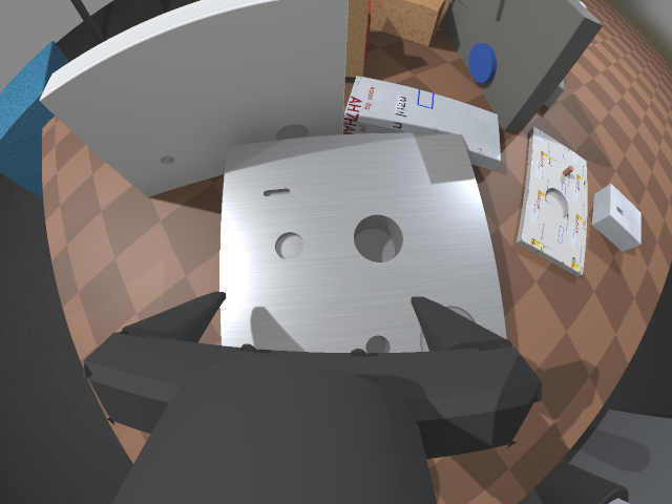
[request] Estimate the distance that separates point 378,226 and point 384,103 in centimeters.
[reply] ~12 cm
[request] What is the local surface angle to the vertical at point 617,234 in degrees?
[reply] ~0 degrees
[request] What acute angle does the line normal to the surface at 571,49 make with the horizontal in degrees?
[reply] ~0 degrees
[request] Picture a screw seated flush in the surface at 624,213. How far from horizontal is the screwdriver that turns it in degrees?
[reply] ~86 degrees
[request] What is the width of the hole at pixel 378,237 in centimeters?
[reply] ~3 cm
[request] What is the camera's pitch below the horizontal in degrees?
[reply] ~75 degrees
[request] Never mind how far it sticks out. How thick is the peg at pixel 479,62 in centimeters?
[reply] ~5 cm
